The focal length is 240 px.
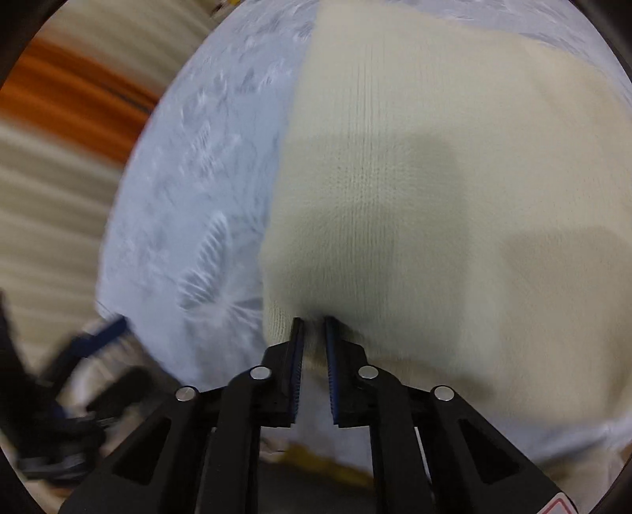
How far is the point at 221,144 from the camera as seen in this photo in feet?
0.829

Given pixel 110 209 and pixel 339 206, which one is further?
pixel 110 209

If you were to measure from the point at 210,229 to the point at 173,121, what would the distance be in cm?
33.7

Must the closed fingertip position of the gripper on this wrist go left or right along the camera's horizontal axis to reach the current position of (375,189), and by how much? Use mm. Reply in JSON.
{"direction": "right", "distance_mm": 25}

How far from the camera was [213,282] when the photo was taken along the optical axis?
0.210m

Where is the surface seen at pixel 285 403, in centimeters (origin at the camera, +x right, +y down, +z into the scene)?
(-1.0, 4.3, 6.7)

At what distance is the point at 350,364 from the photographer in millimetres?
85

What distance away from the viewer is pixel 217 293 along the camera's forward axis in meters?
0.206

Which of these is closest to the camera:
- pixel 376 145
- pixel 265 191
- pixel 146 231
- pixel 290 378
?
pixel 290 378

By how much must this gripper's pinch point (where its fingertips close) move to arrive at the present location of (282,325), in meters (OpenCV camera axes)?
(-0.020, -0.004, 0.002)

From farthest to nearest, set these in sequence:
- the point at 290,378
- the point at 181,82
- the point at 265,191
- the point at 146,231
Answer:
1. the point at 181,82
2. the point at 146,231
3. the point at 265,191
4. the point at 290,378

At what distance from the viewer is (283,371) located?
0.264ft

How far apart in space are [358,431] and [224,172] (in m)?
0.266

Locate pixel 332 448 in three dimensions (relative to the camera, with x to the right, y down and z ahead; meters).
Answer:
(0.011, 0.131, 0.141)

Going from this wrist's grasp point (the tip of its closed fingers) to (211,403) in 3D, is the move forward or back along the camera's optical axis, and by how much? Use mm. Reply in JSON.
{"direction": "back", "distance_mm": 60}

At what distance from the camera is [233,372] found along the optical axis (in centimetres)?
18.4

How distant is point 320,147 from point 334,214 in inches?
1.50

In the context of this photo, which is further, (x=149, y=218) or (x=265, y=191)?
(x=149, y=218)

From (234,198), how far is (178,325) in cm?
14.6

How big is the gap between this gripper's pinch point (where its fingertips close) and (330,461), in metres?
0.112

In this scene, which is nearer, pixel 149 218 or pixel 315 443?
pixel 315 443

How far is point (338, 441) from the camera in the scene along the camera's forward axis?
0.455 ft

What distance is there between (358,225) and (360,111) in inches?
2.43

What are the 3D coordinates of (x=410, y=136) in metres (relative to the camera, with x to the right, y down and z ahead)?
(0.045, -0.063, 0.101)

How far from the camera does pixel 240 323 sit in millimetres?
187

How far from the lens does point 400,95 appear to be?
10.0 centimetres

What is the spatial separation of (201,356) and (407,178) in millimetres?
222
